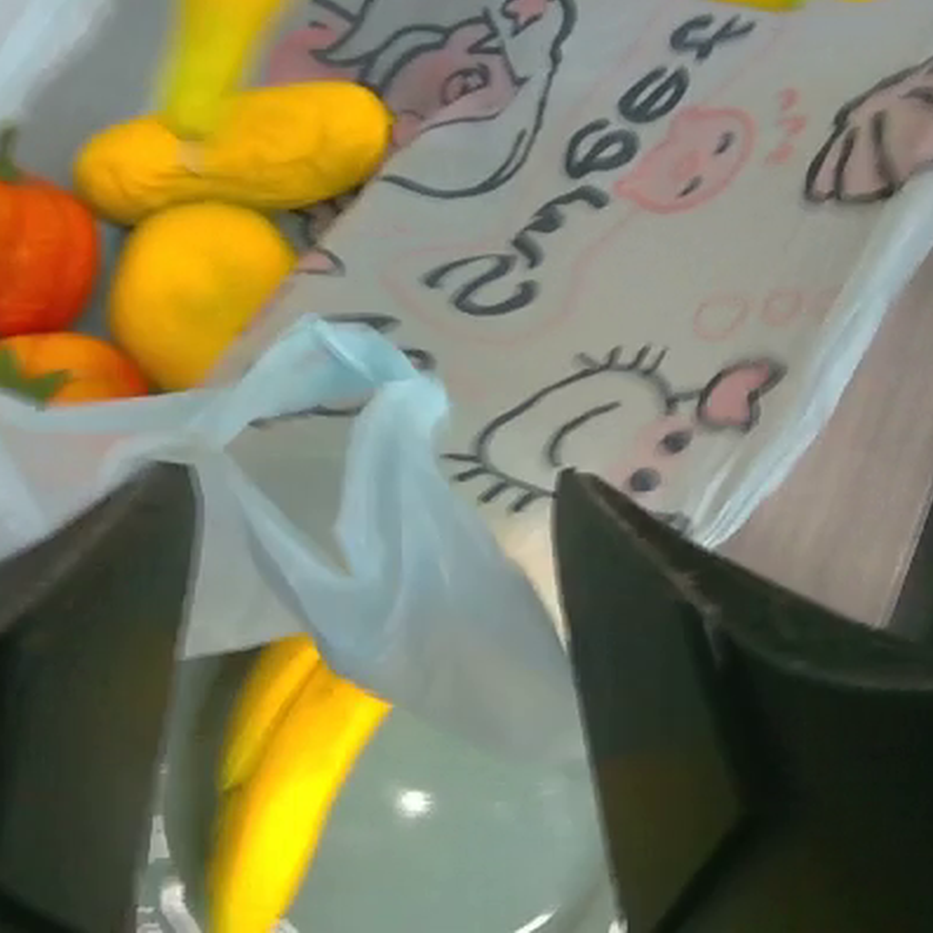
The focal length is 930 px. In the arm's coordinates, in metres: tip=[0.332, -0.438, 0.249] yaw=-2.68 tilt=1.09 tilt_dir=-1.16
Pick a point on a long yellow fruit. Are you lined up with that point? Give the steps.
Long yellow fruit: at (276, 816)
Going straight down, the gripper lands at: (321, 537)
Error right in the picture ≈ -0.015 m
Error up in the picture ≈ -0.086 m
Picture right, in the arm's axes = (cos(yaw), sin(yaw)) = (cos(-2.68), sin(-2.68)) = (-0.895, -0.445)
Picture up, in the arm's axes = (-sin(yaw), cos(yaw)) = (0.445, -0.895)
Move = error right × picture right + error up × picture up = -0.015 × (-0.895, -0.445) + (-0.086) × (0.445, -0.895) = (-0.025, 0.084) m
New position = tip + move = (0.332, -0.438) + (-0.025, 0.084) = (0.307, -0.354) m
Length of the move = √((-0.025)² + 0.084²) = 0.088 m
Lined up (within 0.02 m)? 0.088 ≥ 0.02, so no
